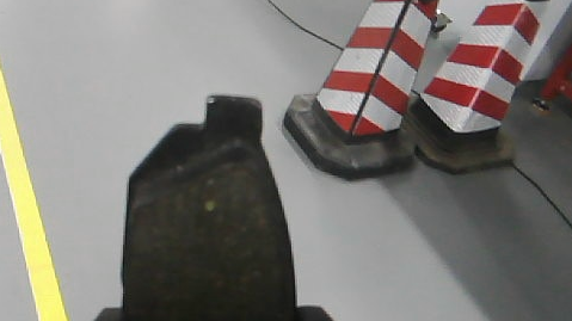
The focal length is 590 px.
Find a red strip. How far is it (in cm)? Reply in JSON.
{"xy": [461, 94], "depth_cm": 187.9}
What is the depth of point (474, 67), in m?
1.831
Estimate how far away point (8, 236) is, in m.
1.397
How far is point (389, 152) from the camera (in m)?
1.838
